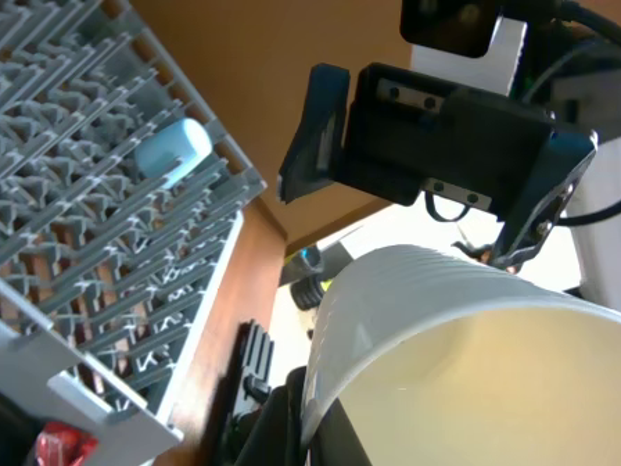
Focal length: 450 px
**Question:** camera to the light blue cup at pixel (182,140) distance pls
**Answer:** 599 millimeters

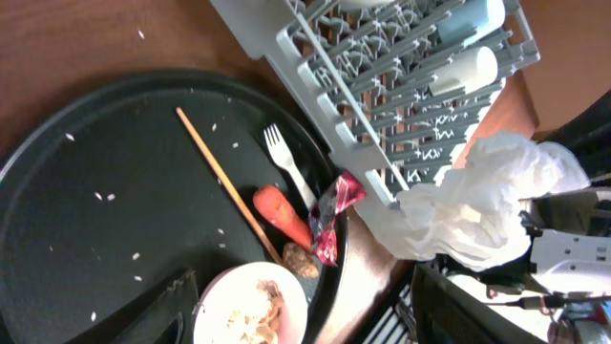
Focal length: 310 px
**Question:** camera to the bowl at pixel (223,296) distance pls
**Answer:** 314 millimeters

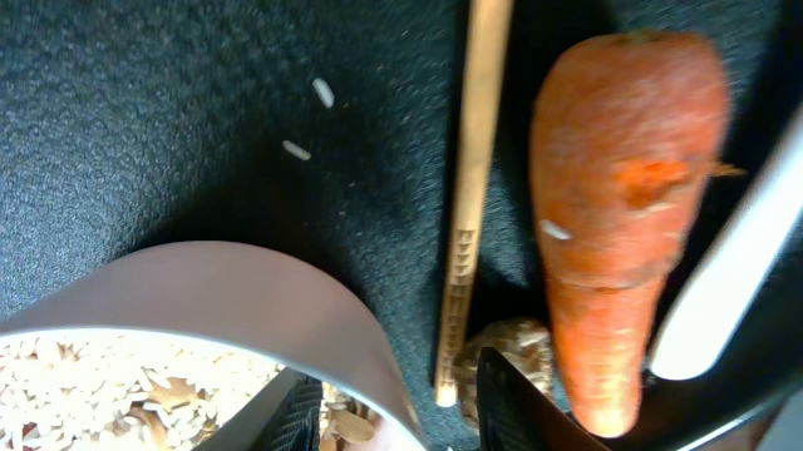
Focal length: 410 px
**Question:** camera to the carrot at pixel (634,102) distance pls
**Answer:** 70 millimeters

